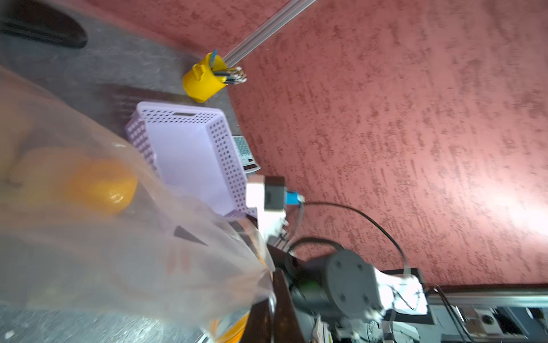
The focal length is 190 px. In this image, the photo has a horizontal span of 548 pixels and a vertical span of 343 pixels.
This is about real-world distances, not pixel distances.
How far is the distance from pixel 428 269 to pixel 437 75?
0.580 meters

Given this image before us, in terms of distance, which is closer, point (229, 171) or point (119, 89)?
point (119, 89)

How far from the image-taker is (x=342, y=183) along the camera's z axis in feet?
2.368

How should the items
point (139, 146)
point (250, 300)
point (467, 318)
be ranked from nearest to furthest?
point (250, 300), point (139, 146), point (467, 318)

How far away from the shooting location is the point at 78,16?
40.5cm

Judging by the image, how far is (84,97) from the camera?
37.3 centimetres

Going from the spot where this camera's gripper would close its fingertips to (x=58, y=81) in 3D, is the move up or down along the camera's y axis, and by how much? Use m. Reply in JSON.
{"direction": "up", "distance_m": 0.201}

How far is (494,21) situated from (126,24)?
942mm

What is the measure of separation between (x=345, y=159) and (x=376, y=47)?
34.4 cm

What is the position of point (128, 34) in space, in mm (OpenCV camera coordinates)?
(-366, -323, 488)

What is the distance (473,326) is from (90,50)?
1219 mm

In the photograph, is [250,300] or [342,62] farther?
[342,62]

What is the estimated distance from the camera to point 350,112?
667 millimetres

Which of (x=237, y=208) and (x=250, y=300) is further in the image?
(x=237, y=208)

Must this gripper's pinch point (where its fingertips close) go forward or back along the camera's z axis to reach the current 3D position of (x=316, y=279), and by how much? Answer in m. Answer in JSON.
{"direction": "forward", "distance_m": 0.113}

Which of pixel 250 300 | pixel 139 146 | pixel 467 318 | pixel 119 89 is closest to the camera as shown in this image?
pixel 250 300

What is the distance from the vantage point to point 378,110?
2.065 feet

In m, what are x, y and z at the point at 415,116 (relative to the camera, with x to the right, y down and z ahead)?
(0.442, -0.154, 0.590)

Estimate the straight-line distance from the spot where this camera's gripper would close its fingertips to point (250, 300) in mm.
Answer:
38

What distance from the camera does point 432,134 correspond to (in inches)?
22.84

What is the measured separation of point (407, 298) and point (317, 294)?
30.4 cm

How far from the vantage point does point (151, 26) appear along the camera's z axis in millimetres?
534

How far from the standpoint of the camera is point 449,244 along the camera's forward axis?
2.006 feet

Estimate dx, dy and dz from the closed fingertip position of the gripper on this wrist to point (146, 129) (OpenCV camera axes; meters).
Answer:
(-0.249, -0.127, 0.286)

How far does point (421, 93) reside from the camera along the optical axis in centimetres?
57.3

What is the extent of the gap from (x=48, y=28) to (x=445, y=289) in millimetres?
1167

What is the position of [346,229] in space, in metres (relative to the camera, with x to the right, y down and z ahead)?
(0.289, 0.216, 0.745)
